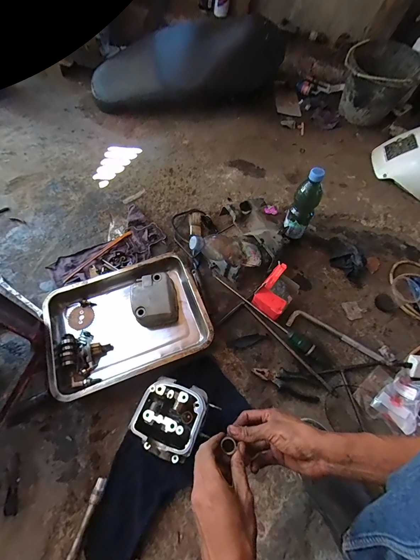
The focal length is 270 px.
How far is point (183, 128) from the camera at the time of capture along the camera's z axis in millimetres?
1057

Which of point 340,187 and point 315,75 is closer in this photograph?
point 340,187

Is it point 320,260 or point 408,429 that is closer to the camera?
point 408,429

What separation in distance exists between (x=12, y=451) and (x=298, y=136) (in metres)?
1.28

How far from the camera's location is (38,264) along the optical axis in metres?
0.74

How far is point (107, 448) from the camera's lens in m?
0.54

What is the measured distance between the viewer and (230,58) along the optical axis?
0.98m

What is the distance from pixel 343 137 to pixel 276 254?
2.568ft

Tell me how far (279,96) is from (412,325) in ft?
3.35

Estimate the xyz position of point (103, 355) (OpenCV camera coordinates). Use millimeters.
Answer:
(-241, 170, 604)

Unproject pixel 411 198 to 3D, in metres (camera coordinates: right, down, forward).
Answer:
(0.682, -0.275, 0.905)

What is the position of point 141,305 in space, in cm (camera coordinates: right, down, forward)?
(-15.9, 5.8, 61.4)

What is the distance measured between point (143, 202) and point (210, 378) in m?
0.57

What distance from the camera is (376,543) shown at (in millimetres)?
330

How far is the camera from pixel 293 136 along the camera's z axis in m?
1.05

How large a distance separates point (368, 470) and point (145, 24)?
5.413 ft

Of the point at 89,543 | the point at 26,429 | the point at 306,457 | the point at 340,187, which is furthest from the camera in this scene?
the point at 340,187

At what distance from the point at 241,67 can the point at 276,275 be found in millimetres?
898

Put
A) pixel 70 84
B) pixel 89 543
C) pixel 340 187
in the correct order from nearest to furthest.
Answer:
pixel 89 543, pixel 340 187, pixel 70 84

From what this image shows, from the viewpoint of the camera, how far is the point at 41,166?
0.93 meters

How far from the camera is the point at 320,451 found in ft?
1.17

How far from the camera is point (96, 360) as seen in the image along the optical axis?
2.002ft

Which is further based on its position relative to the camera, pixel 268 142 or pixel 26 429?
pixel 268 142
